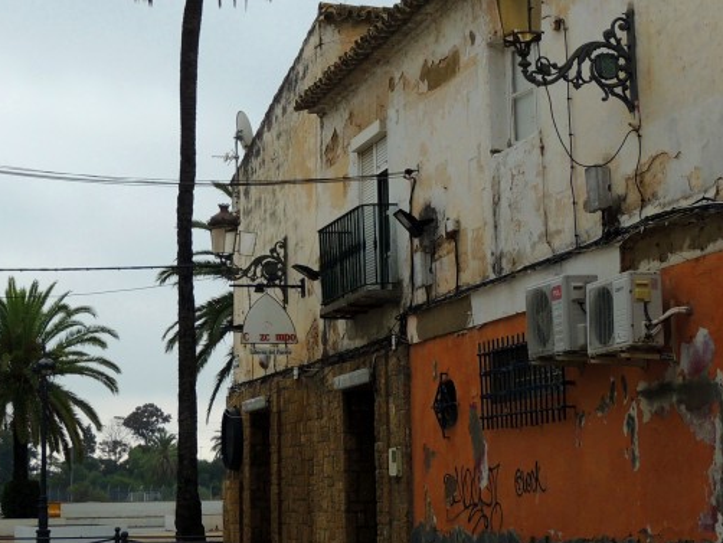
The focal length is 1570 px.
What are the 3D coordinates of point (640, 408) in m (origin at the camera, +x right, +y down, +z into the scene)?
(2.07, 1.01, 11.77)

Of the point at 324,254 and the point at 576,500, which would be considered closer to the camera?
the point at 576,500

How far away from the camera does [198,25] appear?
30715mm

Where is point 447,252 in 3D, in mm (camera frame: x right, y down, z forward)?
(848, -188, 15559)

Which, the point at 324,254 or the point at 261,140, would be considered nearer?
the point at 324,254

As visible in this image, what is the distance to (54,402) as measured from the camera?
137ft

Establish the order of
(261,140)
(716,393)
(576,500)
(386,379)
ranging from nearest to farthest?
(716,393), (576,500), (386,379), (261,140)

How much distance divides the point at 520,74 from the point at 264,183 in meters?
7.51

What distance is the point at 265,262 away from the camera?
21341 mm

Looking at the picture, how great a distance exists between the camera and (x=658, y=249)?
11.5 m

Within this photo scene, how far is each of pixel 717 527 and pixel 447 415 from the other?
4824 mm

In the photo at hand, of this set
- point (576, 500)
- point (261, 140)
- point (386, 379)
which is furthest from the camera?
point (261, 140)

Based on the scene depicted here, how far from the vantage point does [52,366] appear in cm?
3338

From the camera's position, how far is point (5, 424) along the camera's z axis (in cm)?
4290

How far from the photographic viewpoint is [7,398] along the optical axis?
41.8 meters

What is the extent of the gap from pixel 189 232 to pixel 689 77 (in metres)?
20.4

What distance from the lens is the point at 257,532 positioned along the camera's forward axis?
22.3 meters

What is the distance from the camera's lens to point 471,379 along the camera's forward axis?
580 inches

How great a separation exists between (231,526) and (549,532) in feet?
35.6

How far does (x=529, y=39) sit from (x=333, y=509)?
28.0ft

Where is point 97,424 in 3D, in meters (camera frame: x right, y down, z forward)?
(-7.17, 4.13, 42.43)

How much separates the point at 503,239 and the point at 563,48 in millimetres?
1992
